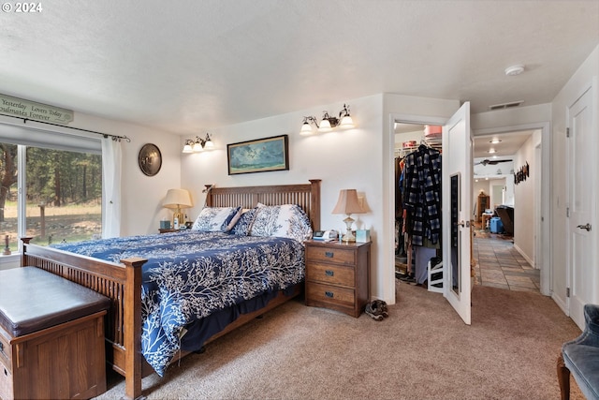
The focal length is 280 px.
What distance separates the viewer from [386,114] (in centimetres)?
300

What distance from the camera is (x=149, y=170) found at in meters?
4.29

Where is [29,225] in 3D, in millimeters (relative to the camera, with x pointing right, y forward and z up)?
(-3118, 3225, -292)

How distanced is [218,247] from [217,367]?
917mm

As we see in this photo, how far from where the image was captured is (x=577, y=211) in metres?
2.48

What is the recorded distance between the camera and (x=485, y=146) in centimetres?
580

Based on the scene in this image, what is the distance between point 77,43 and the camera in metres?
1.96

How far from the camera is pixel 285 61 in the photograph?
227cm

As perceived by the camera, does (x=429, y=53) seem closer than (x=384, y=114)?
Yes

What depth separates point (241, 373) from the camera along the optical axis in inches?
70.5

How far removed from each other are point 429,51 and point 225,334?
2743 millimetres

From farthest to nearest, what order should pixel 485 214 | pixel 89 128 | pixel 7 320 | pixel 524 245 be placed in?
pixel 485 214 > pixel 524 245 > pixel 89 128 > pixel 7 320

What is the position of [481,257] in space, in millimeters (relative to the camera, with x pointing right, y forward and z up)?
(3547, 5441, -1112)

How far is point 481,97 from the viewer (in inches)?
120

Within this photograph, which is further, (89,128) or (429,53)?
(89,128)

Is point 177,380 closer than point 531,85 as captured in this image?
Yes

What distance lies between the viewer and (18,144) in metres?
3.12

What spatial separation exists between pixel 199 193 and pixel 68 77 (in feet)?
7.70

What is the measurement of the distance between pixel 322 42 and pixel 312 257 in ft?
6.35

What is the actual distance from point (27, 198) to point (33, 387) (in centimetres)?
286

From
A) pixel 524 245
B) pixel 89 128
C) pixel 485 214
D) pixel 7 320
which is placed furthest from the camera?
pixel 485 214

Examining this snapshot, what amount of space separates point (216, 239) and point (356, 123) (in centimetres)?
200

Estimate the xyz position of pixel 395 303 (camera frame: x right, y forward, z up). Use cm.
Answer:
(102, 297, -110)
